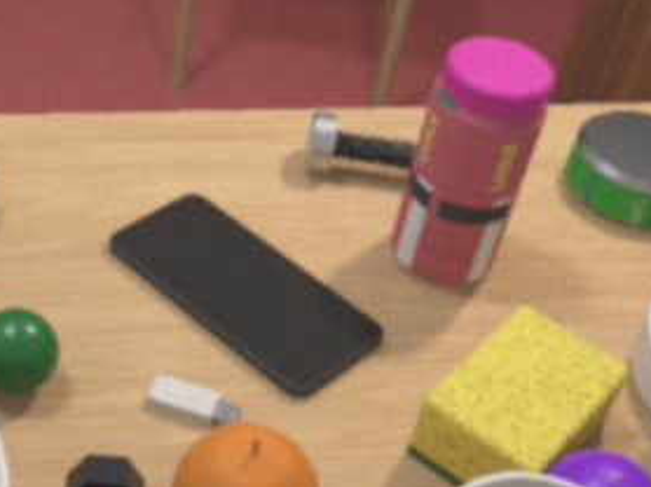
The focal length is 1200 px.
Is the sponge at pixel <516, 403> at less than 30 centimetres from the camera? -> no
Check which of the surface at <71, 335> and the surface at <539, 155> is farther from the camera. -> surface at <539, 155>
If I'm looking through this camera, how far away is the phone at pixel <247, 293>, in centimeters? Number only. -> 65
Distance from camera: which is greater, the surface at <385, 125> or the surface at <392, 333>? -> surface at <385, 125>
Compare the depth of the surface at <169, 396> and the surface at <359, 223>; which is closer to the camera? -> surface at <169, 396>
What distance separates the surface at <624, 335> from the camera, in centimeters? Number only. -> 69
